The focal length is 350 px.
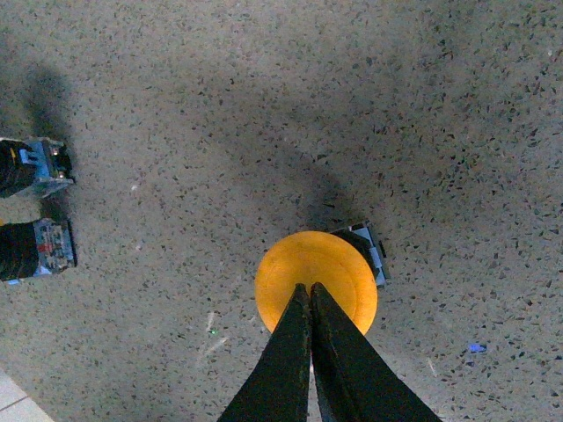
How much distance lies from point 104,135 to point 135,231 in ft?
0.200

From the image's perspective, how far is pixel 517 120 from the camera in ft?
0.454

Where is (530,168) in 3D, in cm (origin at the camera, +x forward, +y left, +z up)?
(13.8, -9.8, 1.9)

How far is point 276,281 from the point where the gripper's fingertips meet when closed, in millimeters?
10

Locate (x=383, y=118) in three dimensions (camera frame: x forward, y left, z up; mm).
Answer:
(155, -45, 43)

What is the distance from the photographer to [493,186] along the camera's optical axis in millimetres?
142

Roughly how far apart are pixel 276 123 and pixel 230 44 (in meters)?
0.049

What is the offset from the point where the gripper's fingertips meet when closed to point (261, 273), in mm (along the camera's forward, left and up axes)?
(3, 14, 5)

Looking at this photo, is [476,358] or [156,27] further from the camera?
[156,27]

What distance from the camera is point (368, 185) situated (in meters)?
0.158

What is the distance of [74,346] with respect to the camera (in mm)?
223

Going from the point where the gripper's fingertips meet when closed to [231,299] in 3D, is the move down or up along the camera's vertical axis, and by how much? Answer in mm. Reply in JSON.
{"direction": "down", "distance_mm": 22}

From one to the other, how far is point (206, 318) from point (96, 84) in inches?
6.00

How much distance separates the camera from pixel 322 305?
0.284 ft

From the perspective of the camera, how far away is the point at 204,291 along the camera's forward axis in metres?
0.190

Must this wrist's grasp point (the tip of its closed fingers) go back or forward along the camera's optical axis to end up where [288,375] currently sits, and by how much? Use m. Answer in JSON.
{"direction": "back", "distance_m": 0.036}

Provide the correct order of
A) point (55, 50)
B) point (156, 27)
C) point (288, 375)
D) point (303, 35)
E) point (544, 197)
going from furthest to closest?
point (55, 50) > point (156, 27) > point (303, 35) > point (544, 197) > point (288, 375)

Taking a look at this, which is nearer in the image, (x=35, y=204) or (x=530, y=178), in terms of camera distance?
(x=530, y=178)

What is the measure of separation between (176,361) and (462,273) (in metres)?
0.157

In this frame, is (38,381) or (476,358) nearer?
(476,358)

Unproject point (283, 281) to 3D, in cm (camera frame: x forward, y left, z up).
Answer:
(10.0, -0.1, -1.9)

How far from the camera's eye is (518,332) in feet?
0.465

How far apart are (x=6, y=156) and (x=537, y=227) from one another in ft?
0.835

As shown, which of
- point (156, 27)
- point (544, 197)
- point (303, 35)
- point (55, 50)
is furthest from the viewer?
point (55, 50)

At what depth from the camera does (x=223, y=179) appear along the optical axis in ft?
0.600

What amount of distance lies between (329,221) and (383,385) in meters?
0.106

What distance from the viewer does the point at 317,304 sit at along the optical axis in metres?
0.088
